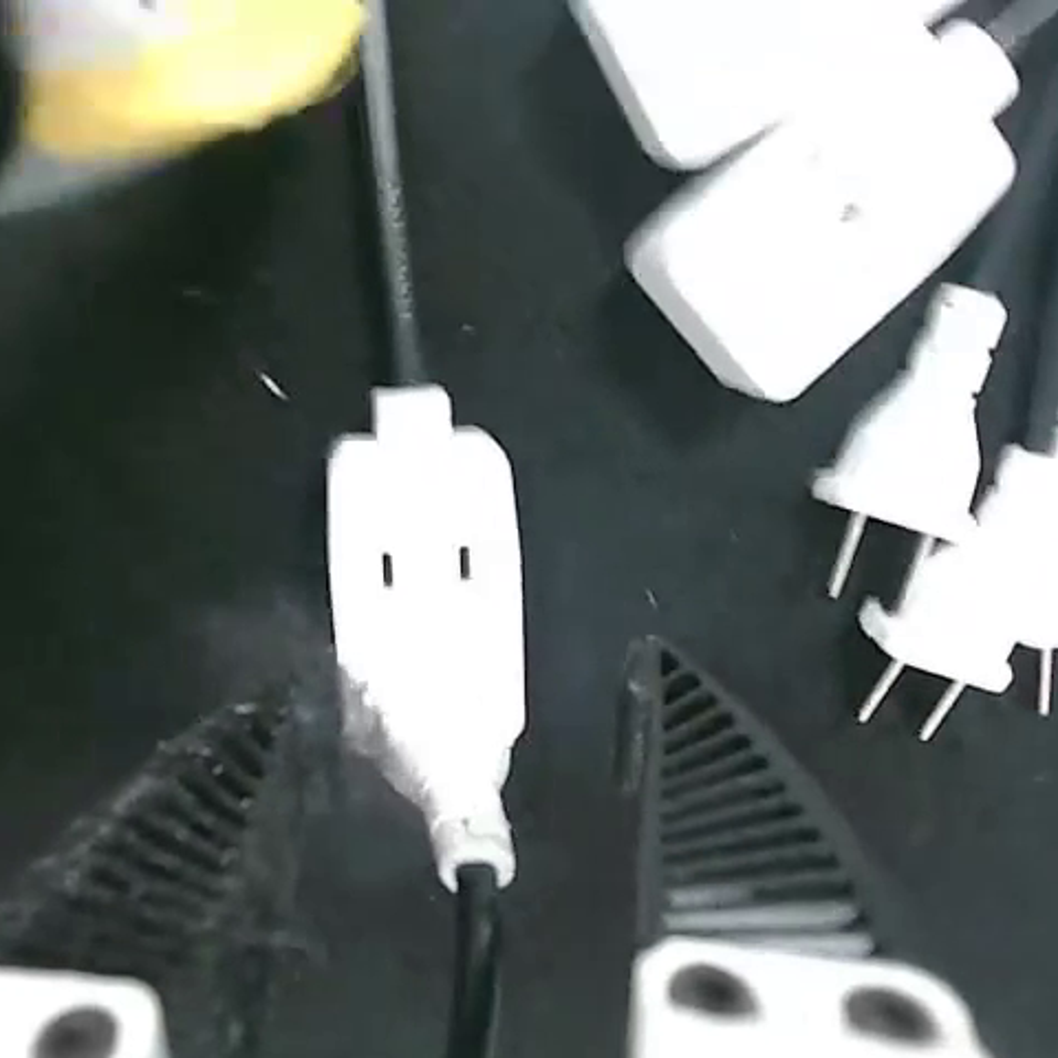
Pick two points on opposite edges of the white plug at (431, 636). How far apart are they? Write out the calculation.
Actual size ~ 2.8 cm
Opposite edges: (336, 640), (523, 634)
Apparent size = sqrt((523 - 336)**2 + (640 - 634)**2) = 187 px
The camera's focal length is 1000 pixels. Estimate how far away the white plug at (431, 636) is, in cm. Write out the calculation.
Distance from the camera = focal length * actual size / apparent size = 1000 * 2.8 / 187 = 15.0 cm
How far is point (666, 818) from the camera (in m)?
0.10
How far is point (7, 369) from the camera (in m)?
0.15
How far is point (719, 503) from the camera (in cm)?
17.4
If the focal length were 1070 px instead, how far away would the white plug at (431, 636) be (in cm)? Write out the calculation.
Distance from the camera = focal length * actual size / apparent size = 1070 * 2.8 / 187 = 16.0 cm
